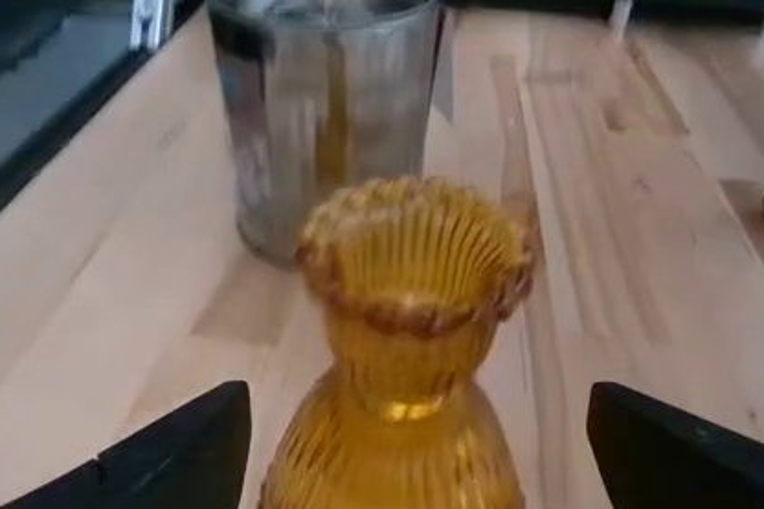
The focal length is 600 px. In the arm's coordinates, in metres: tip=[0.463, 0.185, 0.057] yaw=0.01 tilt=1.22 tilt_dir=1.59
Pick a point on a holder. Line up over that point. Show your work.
Holder: at (401, 432)
Going straight down, the gripper lands at: (432, 402)
Gap right in the image ~ -0.005 m
Gap up in the image ~ -0.001 m
Image right, in the arm's axes = (cos(yaw), sin(yaw)) = (cos(0.01), sin(0.01)) = (1.000, 0.010)
Image up, in the arm's axes = (-sin(yaw), cos(yaw)) = (-0.010, 1.000)
Move = gap right * image right + gap up * image up = -0.005 * (1.000, 0.010) + (-0.001) * (-0.010, 1.000) = (-0.005, -0.001) m
New position = tip + move = (0.463, 0.185) + (-0.005, -0.001) = (0.458, 0.184) m
Distance to move = sqrt((-0.005)**2 + (-0.001)**2) = 0.005 m
Lined up already (within 0.02 m)? 0.005 < 0.02, so yes
